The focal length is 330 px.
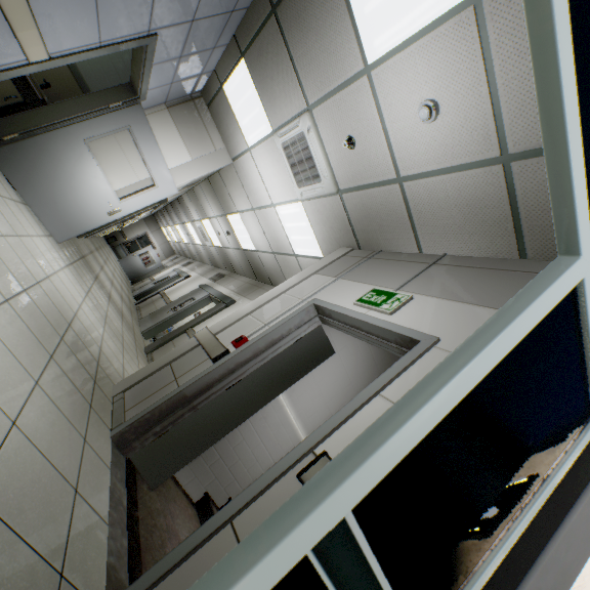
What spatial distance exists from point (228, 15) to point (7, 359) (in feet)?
13.2

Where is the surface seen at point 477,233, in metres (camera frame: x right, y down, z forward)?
(1.56, -0.53, 2.77)

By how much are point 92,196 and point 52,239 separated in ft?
3.00

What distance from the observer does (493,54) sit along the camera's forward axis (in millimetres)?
2011

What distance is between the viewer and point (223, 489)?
416 cm

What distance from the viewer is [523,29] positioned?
1830 mm

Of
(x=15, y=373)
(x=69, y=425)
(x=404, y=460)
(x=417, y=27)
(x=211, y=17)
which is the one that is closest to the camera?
(x=404, y=460)

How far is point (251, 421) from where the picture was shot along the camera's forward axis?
13.7 feet

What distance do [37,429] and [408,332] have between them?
2274mm

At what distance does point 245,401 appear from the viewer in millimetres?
3163

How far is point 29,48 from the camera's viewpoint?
8.54 feet

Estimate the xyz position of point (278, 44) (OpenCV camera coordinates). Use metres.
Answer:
(-0.19, -2.77, 3.52)

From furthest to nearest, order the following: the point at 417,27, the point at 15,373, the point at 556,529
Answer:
the point at 417,27
the point at 15,373
the point at 556,529

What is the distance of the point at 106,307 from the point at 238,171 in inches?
139

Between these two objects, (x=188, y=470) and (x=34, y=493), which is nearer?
(x=34, y=493)

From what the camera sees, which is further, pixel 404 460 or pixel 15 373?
pixel 15 373

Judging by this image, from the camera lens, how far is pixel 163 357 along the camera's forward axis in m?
3.68

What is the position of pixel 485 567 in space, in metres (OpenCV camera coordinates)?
(0.59, 0.84, 1.04)

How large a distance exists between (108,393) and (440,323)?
3.11 meters

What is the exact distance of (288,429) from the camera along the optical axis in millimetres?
4471

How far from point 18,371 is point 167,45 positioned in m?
3.73

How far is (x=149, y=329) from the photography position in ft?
30.0

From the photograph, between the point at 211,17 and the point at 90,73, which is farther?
the point at 90,73
